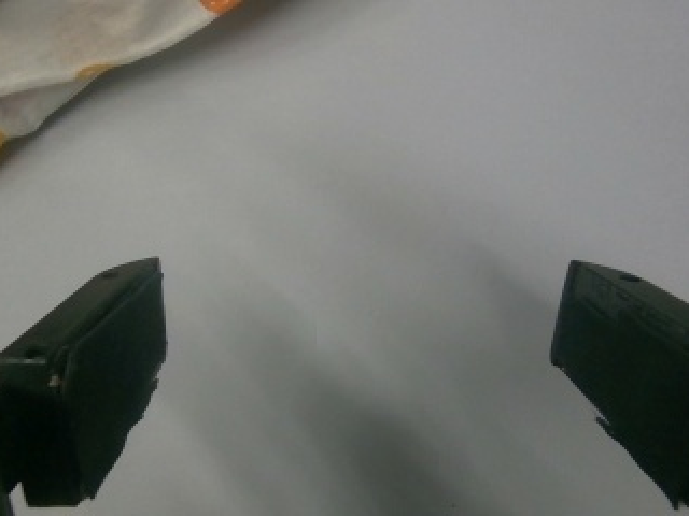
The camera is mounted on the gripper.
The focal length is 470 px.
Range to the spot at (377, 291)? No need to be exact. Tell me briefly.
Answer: About 16 centimeters.
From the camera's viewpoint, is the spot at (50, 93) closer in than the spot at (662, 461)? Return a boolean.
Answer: false
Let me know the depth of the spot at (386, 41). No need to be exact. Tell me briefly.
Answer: Approximately 20 centimeters.
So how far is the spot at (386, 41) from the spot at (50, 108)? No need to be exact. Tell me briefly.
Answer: ~15 centimeters
